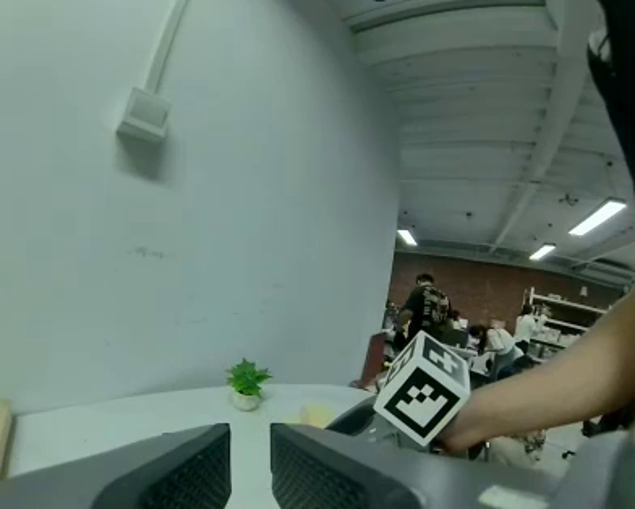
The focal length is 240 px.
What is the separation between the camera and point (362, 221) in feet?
4.652

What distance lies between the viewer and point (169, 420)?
0.328m

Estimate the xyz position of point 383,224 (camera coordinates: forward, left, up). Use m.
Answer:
(1.790, -0.462, 0.215)

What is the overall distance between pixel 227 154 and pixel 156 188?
0.723 ft

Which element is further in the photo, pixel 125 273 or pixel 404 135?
pixel 404 135

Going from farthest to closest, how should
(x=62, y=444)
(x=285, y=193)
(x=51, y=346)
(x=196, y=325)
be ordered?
(x=285, y=193) > (x=196, y=325) > (x=51, y=346) > (x=62, y=444)

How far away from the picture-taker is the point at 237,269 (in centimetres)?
63.4

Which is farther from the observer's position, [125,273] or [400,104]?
[400,104]

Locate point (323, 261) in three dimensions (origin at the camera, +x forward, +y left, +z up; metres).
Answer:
(1.053, -0.025, -0.030)

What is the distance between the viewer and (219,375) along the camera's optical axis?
57.6cm

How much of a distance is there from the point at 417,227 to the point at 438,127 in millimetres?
3224

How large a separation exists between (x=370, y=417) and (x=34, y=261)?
570 mm

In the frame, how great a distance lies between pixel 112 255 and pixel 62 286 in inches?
4.28

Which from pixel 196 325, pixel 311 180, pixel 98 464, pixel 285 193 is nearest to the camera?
pixel 98 464

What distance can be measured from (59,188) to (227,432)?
1.540 feet

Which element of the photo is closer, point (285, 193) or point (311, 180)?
point (285, 193)

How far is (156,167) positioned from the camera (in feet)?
1.408

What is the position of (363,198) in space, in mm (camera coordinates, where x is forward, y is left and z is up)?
(1422, -260, 313)

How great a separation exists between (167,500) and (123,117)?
0.523 meters

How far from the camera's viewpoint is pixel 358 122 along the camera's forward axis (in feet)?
4.437

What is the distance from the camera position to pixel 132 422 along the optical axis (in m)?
0.285

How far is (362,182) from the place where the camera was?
1.402m

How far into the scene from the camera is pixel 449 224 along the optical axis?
4.762 meters
